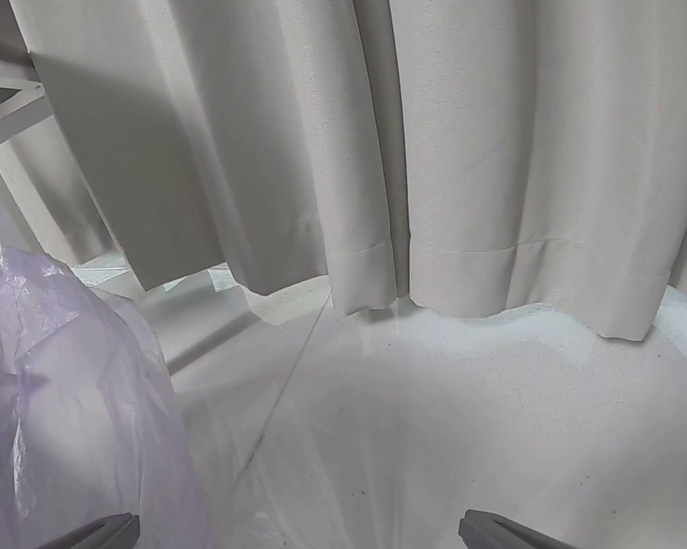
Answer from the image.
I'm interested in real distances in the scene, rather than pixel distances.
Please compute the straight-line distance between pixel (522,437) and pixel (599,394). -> 10.0 cm
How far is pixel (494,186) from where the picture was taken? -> 28.8 cm
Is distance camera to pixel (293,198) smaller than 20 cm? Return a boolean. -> false
